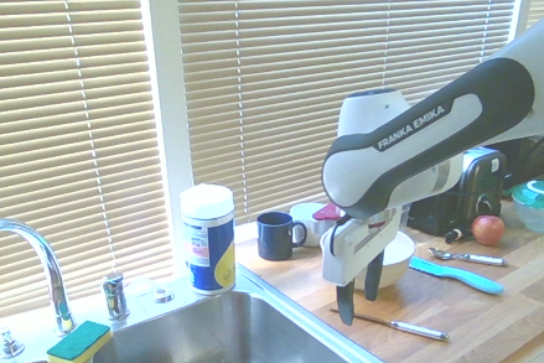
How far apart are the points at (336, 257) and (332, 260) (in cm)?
0.8
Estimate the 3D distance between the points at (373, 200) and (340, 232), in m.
0.14
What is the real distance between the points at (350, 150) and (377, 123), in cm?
11.3
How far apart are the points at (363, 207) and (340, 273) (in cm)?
14.7
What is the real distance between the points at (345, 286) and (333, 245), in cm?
8.7
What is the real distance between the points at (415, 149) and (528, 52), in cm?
12.0
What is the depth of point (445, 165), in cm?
56.8
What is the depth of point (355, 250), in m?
0.69
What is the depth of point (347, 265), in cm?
67.6
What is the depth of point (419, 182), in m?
0.56
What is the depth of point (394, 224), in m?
0.78
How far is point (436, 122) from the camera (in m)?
0.45
